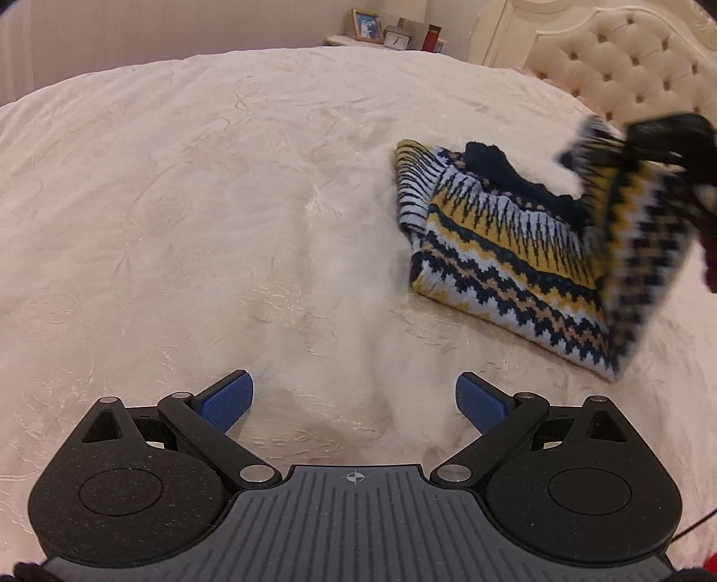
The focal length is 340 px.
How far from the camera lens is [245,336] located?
0.16 meters

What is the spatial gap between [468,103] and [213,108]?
0.47 m

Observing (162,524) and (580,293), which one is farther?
(580,293)

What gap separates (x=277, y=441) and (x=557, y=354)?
19.1 centimetres

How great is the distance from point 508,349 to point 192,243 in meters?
0.21

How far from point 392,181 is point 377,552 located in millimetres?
285

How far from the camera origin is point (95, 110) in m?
0.24

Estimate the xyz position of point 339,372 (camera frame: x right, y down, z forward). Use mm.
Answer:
(-7, 36, 167)

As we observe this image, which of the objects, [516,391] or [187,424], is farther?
[516,391]

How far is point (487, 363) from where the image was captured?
0.19 metres

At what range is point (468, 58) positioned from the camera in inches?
44.87

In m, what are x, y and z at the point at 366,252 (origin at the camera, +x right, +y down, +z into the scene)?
(0.009, -0.034, 0.225)

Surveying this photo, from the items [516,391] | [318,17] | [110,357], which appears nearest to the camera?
[110,357]

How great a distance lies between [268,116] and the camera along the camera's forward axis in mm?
307

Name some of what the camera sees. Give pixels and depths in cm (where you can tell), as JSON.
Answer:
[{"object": "red bottle", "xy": [431, 36], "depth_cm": 114.1}, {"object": "patterned knit sweater", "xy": [506, 250], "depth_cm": 25.5}, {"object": "nightstand", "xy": [341, 41], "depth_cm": 114.6}, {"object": "cream bed", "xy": [188, 215], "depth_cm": 20.5}, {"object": "small clock", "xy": [397, 40], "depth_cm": 117.5}, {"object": "tufted headboard", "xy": [628, 58]}]

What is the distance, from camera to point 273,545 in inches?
1.67

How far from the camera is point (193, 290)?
173mm

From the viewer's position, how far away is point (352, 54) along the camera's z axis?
0.56m
